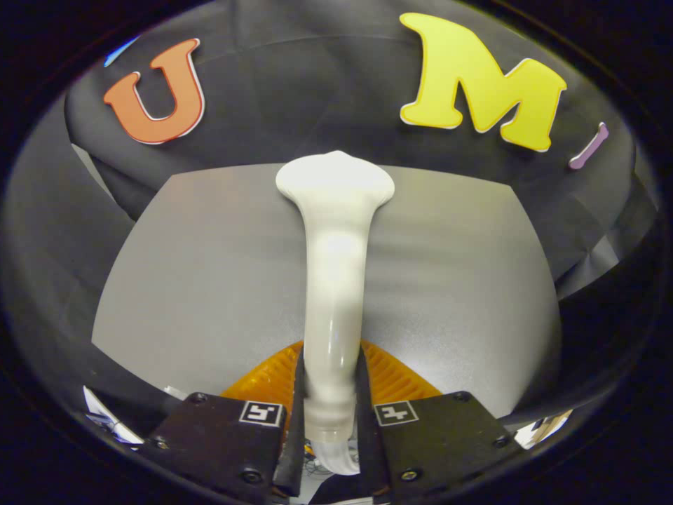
- Guess how far the counter at pixel [195, 280] is from the lens. Use cm. No need to be exact. Say it as you would aloud.
- seventeen centimetres
- Can you tell me whether point [217, 398] or point [373, 325] is closer to the camera?
- point [217, 398]
- Identify whichever of point [380, 395] and point [472, 290] lies farther from the camera.
- point [472, 290]
- Which one is closer to the lens, point [402, 332] or point [268, 99], in this image?
- point [402, 332]
- camera to point [262, 142] distance pls
Use cm. No need to be exact. Say it as you would aloud.
- forty-one centimetres
- I want to know how far the counter at pixel [195, 280] is from point [373, 325]. Use cm. No need to be exact. Say it as you would aloud.
- sixteen centimetres
